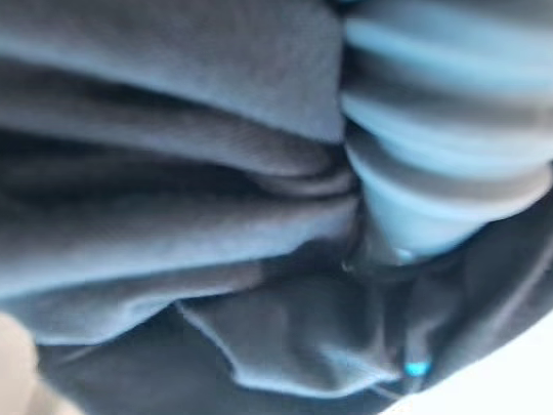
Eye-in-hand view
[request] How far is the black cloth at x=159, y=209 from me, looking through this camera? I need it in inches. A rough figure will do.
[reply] 3 inches
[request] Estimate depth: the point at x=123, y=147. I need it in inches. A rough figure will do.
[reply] 3 inches
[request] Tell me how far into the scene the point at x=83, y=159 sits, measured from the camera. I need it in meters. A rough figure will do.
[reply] 0.07 meters
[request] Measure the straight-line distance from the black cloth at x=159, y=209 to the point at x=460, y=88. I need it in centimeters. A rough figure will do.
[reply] 7 centimeters
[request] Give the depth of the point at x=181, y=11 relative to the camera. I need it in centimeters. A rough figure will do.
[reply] 5 centimeters
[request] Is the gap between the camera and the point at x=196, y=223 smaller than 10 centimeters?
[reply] yes
